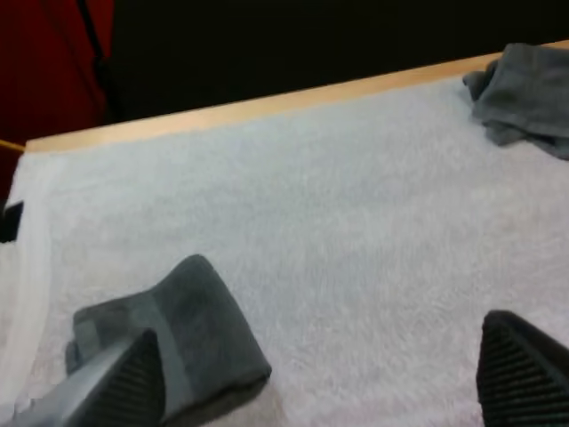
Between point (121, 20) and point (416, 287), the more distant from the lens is point (121, 20).
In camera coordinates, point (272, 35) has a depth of 109.1 centimeters.
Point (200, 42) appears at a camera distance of 111.7 centimeters.
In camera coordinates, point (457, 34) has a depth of 99.3 centimeters.
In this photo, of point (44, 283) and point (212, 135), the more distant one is point (212, 135).
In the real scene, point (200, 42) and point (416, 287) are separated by 80.6 centimeters, point to point.
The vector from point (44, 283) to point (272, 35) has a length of 71.8 centimeters.
